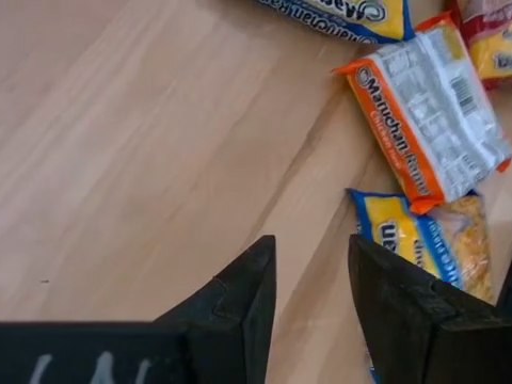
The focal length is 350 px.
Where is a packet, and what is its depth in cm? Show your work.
Pixel: (416, 86)
Endpoints: (394, 44), (470, 188)
Size in pixels = sqrt((470 - 394)**2 + (188 - 44)**2) = 163 px
Real size ~ 11.6 cm
Depth = focal length * real size / size in pixels = 350 * 11.6 / 163 = 24.9 cm
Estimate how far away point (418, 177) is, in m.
0.239
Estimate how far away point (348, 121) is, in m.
0.259
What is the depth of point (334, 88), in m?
0.256
